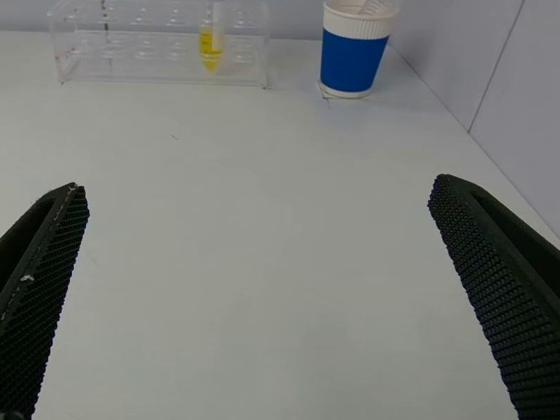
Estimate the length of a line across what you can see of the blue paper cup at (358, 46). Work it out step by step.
Real size ≈ 6.3 cm
Edges: (322, 45), (383, 48)
Size in pixels = √((383 - 322)² + (48 - 45)²) = 61 px
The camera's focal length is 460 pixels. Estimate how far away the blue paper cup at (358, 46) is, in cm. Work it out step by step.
Depth = focal length · real size / size in pixels = 460 · 6.3 / 61 = 47.5 cm
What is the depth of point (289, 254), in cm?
30.9
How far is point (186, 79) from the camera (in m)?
0.53
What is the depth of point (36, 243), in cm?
9.9
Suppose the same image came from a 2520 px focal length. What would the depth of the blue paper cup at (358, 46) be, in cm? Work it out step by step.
Depth = focal length · real size / size in pixels = 2520 · 6.3 / 61 = 260.3 cm
